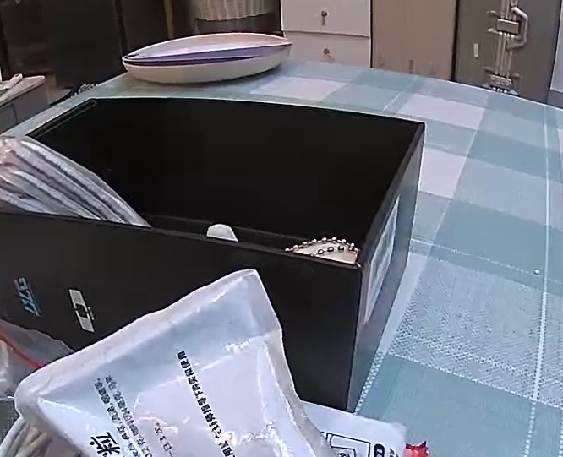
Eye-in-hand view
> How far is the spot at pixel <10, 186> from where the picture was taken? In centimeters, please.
16.5 cm
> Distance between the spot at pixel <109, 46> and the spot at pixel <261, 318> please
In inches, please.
94.9 in
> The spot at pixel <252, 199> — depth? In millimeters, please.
264 mm
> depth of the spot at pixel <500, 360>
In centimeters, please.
19.6 cm
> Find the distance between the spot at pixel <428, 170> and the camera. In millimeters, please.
351 mm
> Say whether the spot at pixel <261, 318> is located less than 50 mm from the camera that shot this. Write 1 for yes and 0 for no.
0
